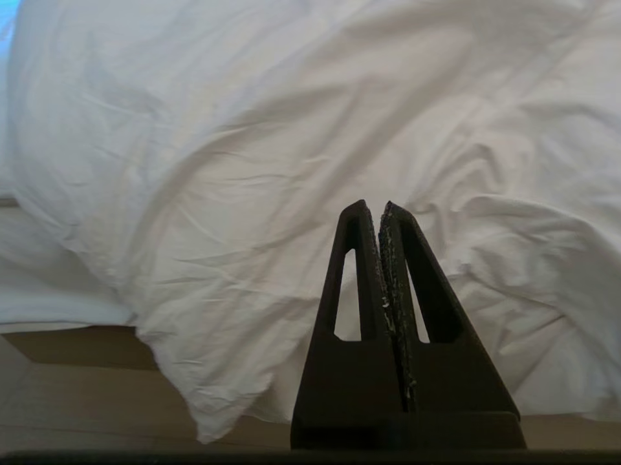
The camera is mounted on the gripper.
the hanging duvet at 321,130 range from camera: 35cm
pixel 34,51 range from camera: 48cm
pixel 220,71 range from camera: 38cm
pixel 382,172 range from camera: 37cm
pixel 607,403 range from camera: 38cm
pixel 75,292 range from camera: 59cm
